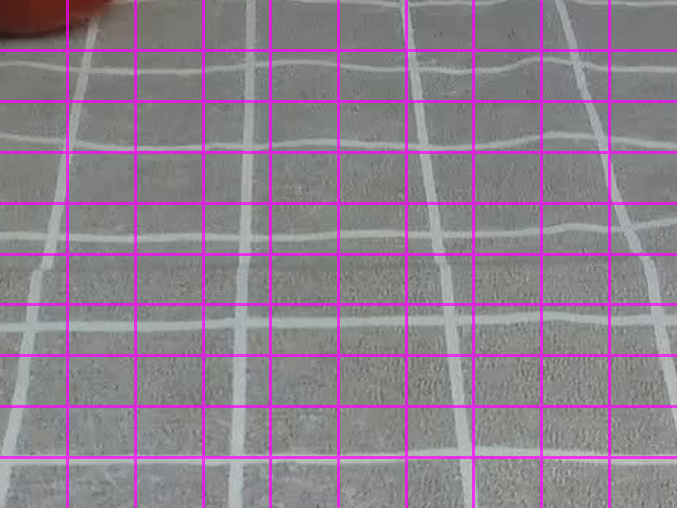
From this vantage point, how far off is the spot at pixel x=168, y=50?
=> Approximately 432 millimeters
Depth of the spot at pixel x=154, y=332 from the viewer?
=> Approximately 327 millimeters
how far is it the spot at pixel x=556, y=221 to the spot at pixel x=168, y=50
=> Approximately 139 millimeters
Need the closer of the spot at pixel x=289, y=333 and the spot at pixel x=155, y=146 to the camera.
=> The spot at pixel x=289, y=333
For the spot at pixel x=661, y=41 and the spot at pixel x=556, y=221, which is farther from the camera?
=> The spot at pixel x=661, y=41
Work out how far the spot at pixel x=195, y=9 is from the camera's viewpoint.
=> Approximately 452 millimeters
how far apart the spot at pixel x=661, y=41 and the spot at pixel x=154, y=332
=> Approximately 206 millimeters
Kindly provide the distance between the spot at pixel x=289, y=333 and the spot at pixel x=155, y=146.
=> Approximately 91 millimeters
